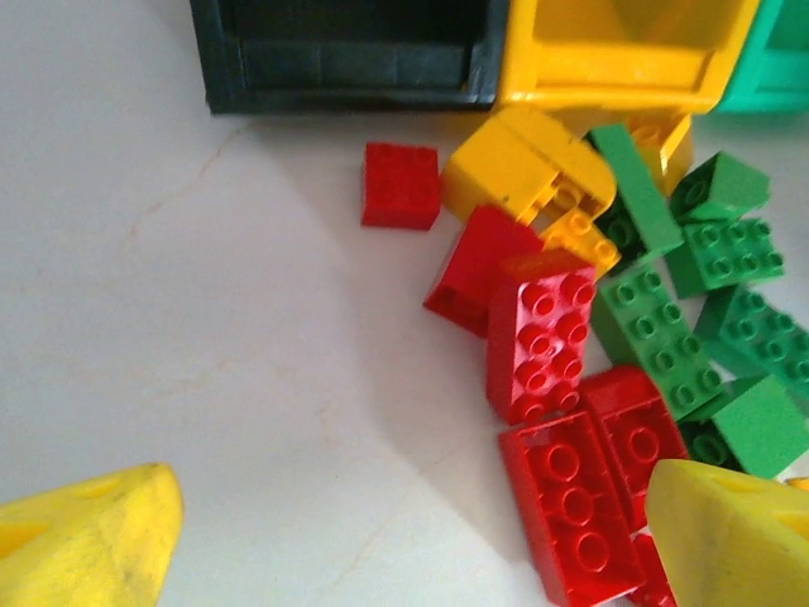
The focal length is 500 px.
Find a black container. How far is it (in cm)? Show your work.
Location: (276, 56)
Edge pixels: (200, 56), (501, 56)
Span in pixels = 501 - 200 = 301 px
True span ~ 11.8 cm
Depth = focal length * true span / span in pixels = 500 * 11.8 / 301 = 19.6 cm
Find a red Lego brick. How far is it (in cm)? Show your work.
Location: (402, 186)
Edge pixels: (400, 226), (403, 145)
Span in pixels = sqrt((403 - 400)**2 + (226 - 145)**2) = 81 px
True span ~ 3.4 cm
Depth = focal length * true span / span in pixels = 500 * 3.4 / 81 = 21.0 cm
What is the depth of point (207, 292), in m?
0.198
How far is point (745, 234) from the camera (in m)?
0.234
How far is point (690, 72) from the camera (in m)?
0.236
